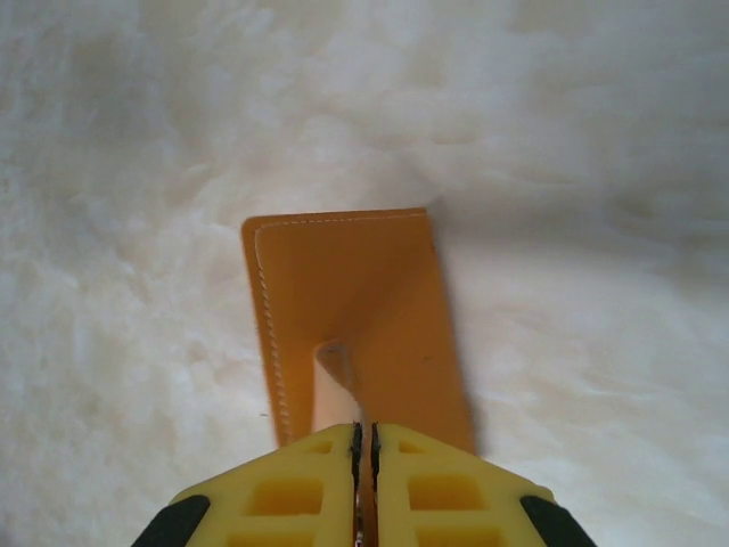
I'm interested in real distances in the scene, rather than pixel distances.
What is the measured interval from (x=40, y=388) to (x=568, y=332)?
0.38 metres

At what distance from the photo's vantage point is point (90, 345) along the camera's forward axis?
31.0cm

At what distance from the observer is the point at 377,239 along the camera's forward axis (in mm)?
158

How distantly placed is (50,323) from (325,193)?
0.26 m

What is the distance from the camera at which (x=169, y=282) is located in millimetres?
269

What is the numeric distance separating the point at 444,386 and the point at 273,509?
0.11 m

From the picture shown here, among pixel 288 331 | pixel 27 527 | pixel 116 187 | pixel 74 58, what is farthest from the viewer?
pixel 27 527

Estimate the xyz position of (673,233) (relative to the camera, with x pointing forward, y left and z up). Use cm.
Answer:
(14.5, -10.1, 1.5)

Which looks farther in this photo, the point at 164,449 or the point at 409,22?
the point at 164,449

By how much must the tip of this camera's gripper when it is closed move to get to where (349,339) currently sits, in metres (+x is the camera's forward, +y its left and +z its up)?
(0.051, 0.006, 0.016)

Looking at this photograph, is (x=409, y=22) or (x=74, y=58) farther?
(x=74, y=58)

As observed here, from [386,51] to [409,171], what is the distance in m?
0.06

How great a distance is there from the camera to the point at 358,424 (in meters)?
0.09

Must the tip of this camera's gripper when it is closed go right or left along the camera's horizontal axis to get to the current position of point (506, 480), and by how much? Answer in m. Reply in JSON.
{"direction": "right", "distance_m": 0.021}

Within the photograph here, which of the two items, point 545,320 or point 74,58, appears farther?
point 74,58

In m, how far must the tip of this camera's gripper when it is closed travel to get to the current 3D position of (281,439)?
0.05

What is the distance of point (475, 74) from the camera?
17.8cm

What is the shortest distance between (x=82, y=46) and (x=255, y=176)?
20.1 centimetres

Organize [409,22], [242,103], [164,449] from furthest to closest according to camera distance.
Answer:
[164,449], [242,103], [409,22]

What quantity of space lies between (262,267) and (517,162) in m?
0.10

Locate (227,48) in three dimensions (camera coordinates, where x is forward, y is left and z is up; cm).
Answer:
(24.6, 7.6, 12.7)

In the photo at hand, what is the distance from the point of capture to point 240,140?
240 mm

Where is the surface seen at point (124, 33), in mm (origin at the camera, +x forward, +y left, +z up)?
(293, 159, 162)

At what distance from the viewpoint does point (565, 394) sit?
0.16 m

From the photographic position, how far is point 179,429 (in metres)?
0.26

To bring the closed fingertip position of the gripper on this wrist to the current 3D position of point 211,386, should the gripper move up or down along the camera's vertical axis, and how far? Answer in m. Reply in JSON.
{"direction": "down", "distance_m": 0.025}

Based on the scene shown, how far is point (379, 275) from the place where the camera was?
15.6cm
